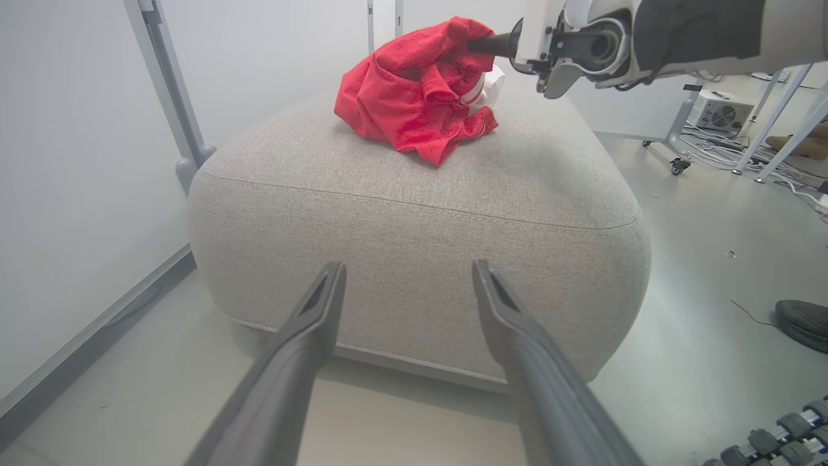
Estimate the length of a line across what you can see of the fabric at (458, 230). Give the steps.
True size ≈ 52.3 cm
Edge pixels: (189, 232), (645, 229)
Size in pixels = √((645 - 189)² + (232 - 229)²) = 456 px
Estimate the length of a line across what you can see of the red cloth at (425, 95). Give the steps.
True size ≈ 16.0 cm
Edge pixels: (364, 136), (487, 55)
Size in pixels = √((487 - 364)² + (136 - 55)²) = 147 px
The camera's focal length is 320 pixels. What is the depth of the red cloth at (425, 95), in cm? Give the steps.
Depth = focal length · true size / size in pixels = 320 · 16.0 / 147 = 34.8 cm
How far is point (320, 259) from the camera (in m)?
0.350
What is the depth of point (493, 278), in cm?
9.7
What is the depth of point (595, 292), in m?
0.311
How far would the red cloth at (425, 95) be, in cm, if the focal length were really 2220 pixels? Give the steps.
Depth = focal length · true size / size in pixels = 2220 · 16.0 / 147 = 241.6 cm
